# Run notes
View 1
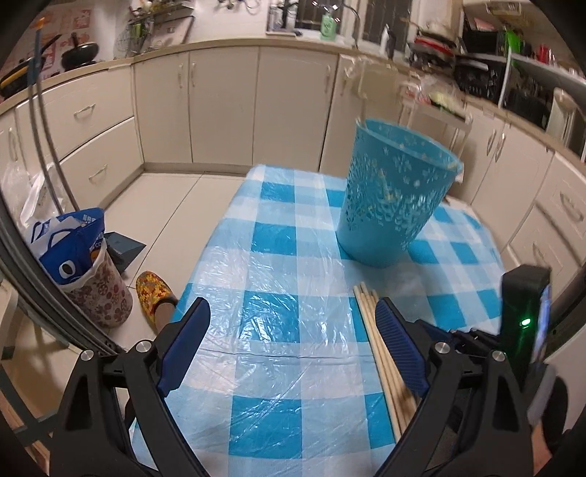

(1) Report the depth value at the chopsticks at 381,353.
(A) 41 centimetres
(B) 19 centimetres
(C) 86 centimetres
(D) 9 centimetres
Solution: (B)
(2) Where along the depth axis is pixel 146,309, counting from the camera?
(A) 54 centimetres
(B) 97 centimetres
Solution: (A)
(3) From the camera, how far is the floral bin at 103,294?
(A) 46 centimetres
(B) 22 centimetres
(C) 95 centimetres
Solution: (A)
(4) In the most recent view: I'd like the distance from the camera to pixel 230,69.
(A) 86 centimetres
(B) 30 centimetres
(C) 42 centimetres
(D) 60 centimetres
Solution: (A)
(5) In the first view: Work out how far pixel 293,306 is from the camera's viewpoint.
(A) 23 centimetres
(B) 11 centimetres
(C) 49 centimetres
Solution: (A)
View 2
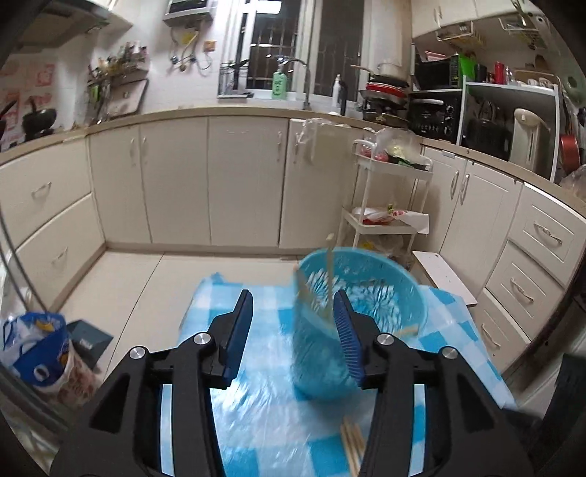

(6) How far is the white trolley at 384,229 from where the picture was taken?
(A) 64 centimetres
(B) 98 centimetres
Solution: (B)
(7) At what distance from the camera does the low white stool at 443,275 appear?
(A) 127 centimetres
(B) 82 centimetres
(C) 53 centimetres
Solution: (B)
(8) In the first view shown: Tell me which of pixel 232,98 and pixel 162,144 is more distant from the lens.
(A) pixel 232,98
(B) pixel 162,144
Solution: (B)
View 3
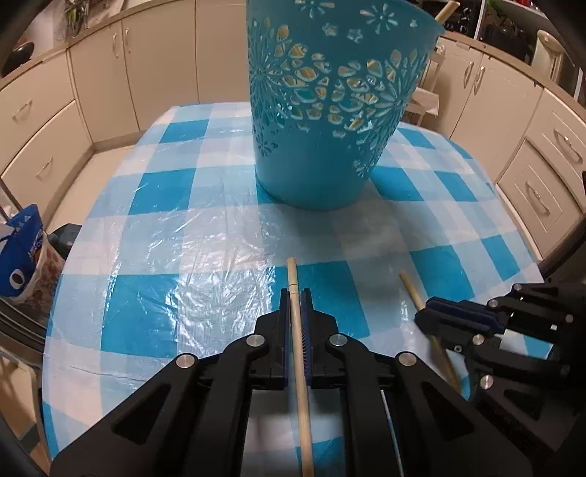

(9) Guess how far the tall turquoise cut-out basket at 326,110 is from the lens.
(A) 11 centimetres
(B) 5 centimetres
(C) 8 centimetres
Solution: (A)
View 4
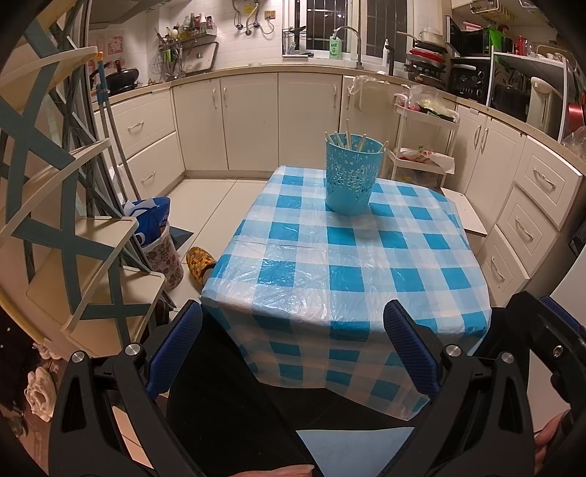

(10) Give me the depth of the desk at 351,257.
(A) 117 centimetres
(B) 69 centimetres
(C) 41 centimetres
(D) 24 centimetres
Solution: (C)
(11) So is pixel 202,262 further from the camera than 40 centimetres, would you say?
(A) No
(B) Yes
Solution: (B)
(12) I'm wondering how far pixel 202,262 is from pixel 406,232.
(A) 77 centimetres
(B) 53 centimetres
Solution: (A)
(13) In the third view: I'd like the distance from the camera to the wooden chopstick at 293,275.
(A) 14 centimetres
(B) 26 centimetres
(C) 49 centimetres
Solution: (A)
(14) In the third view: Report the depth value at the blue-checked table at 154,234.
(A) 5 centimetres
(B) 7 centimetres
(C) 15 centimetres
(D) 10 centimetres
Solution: (C)
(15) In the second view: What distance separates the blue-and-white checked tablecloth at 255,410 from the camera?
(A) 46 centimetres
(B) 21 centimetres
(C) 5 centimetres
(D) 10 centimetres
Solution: (B)
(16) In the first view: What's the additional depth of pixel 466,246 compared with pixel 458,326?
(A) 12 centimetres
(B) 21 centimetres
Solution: (A)
